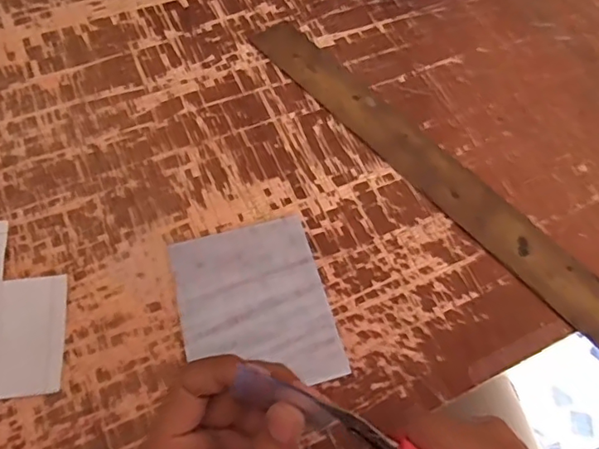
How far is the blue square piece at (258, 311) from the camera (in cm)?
39.2
